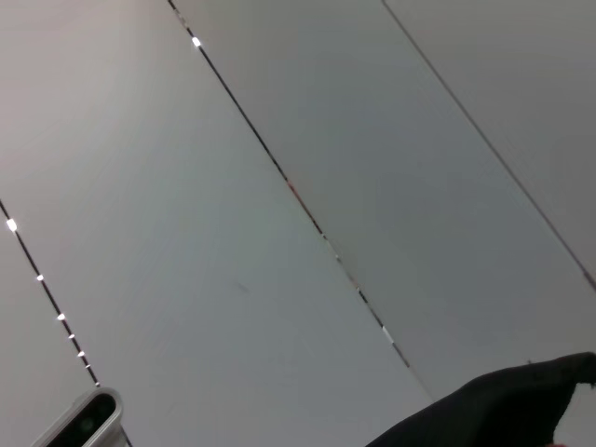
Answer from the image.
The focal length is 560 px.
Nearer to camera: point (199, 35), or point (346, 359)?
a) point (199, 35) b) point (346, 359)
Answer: b)
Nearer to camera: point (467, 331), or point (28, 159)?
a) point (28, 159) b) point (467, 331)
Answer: b)
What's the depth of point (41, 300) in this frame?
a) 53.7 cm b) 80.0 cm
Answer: b)
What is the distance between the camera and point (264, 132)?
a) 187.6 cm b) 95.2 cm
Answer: b)
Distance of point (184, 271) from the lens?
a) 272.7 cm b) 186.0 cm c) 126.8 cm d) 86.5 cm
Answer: d)
